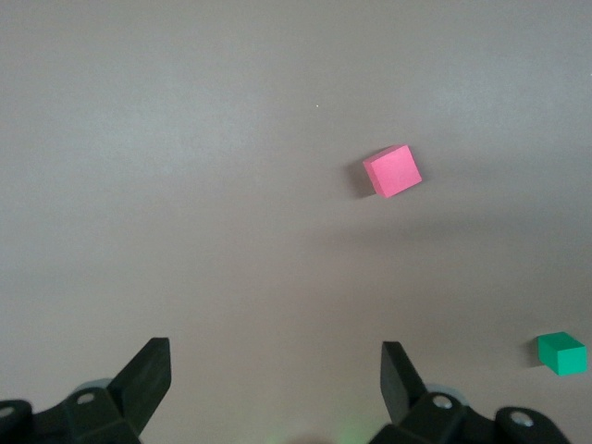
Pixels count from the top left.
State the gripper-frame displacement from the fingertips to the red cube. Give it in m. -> Right by 0.149m / up by 0.111m / forward by 0.374m.
